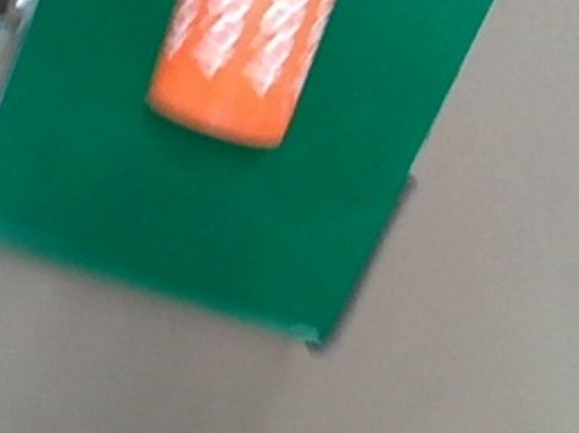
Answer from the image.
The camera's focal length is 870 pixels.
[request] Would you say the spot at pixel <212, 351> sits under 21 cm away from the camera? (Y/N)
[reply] N
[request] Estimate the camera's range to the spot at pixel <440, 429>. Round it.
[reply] 47 cm
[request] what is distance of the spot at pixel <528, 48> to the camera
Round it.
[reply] 40 cm
